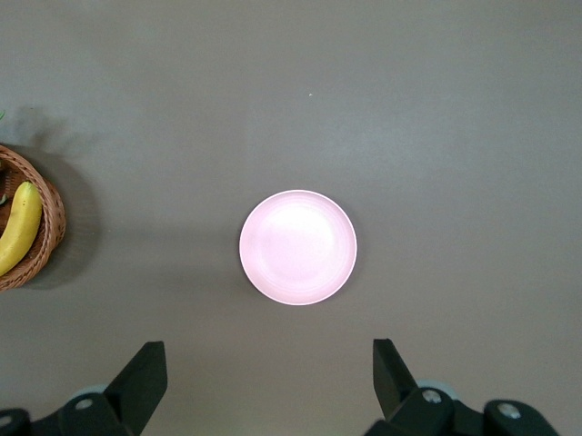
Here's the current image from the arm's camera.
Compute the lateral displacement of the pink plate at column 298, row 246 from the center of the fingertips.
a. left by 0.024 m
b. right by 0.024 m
b. right by 0.024 m
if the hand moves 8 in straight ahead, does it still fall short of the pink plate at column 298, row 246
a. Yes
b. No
a. Yes
